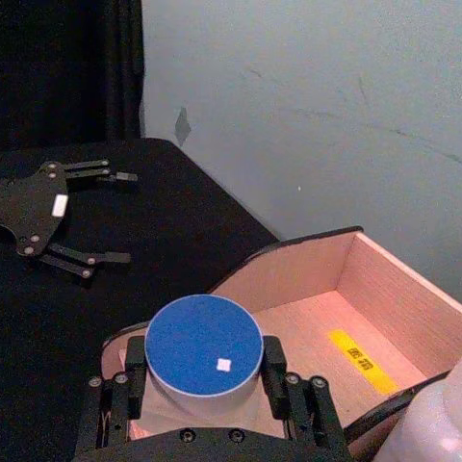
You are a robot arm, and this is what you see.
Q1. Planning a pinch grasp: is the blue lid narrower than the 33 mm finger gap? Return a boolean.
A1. false

